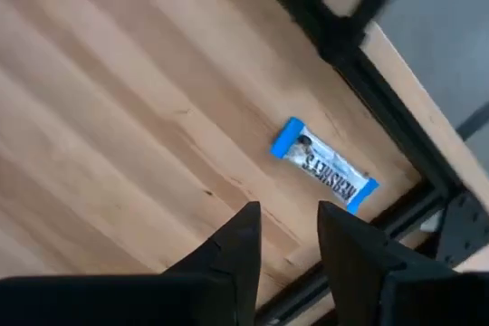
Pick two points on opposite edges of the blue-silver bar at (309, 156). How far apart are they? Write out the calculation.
Real size: about 9.7 cm
Edges: (279, 131), (364, 200)
Apparent size = sqrt((364 - 279)^2 + (200 - 131)^2) = 109 px
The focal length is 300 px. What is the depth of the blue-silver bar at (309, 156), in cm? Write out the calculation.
Depth = focal length * real size / apparent size = 300 * 9.7 / 109 = 26.7 cm
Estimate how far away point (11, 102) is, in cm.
22.7
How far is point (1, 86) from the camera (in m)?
0.224
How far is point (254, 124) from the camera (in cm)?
23.8
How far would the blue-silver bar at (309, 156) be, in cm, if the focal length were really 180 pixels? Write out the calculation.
Depth = focal length * real size / apparent size = 180 * 9.7 / 109 = 16.0 cm
